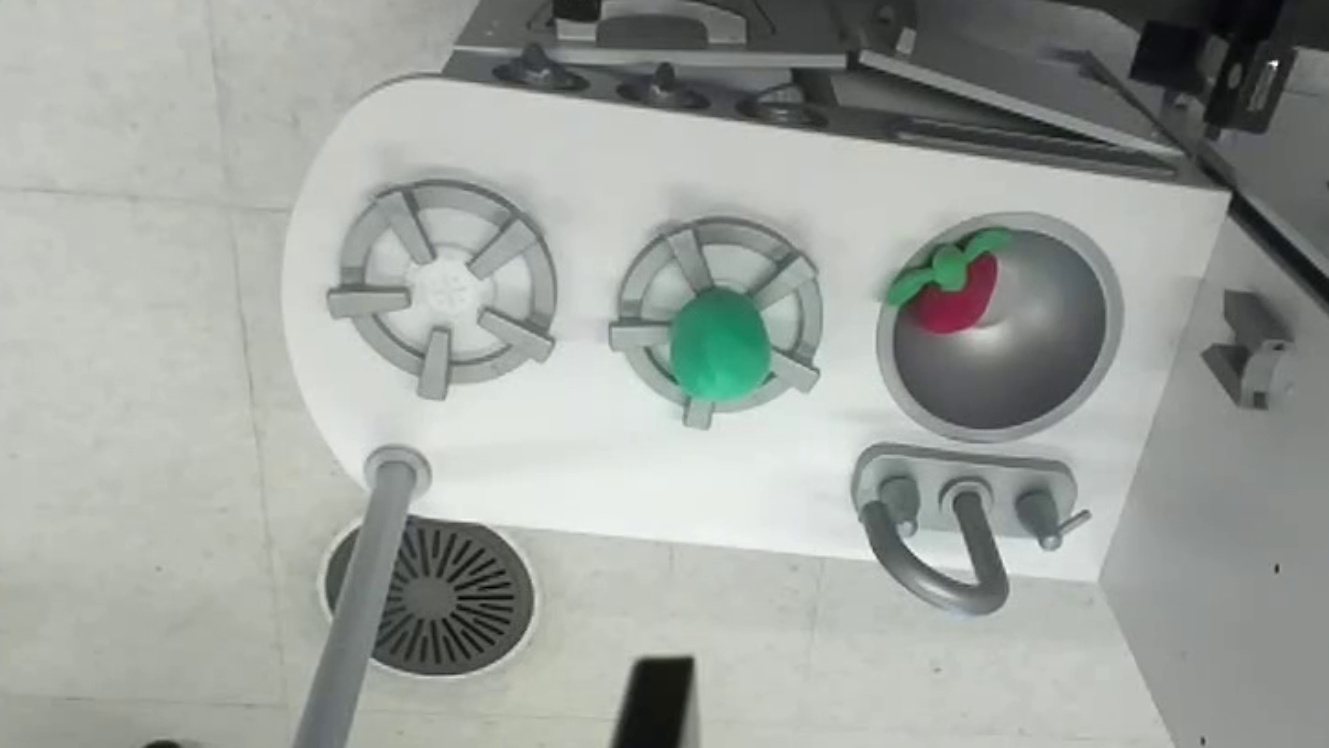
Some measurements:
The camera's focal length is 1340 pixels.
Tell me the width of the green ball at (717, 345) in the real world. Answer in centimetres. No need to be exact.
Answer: 6 centimetres
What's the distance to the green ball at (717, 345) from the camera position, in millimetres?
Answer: 820 millimetres
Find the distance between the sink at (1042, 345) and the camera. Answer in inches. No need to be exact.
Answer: 36 inches
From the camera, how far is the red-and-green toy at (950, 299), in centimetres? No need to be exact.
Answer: 88 centimetres
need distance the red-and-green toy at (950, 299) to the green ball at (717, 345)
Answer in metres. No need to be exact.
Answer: 0.16 metres
